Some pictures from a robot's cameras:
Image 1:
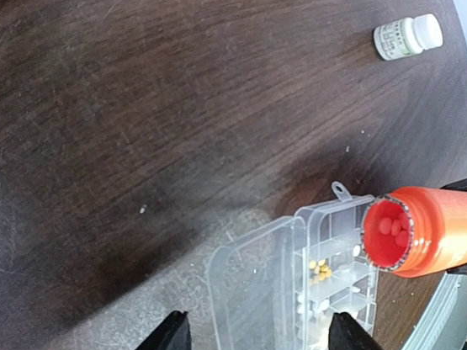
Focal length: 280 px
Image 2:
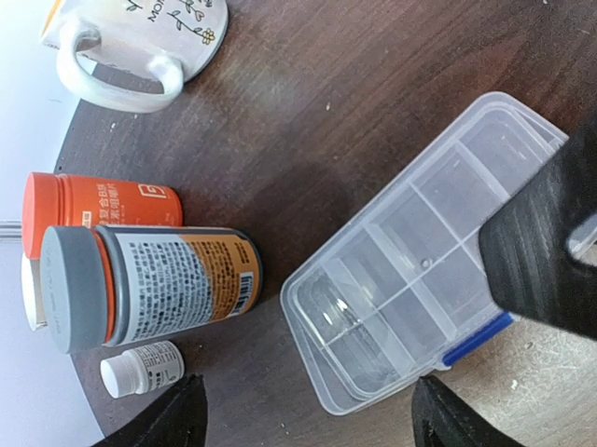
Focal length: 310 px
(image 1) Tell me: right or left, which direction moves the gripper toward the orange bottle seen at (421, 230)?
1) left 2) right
2
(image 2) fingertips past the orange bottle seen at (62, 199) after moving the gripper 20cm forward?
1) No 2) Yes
2
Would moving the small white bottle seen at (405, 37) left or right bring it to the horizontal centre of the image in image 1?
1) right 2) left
2
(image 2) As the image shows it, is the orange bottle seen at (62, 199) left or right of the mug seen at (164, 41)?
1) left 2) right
1
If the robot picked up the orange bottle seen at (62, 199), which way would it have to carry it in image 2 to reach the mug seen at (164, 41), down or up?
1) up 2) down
1
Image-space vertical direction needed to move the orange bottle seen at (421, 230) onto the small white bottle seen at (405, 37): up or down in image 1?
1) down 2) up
2
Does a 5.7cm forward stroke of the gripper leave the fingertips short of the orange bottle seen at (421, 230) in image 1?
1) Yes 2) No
2
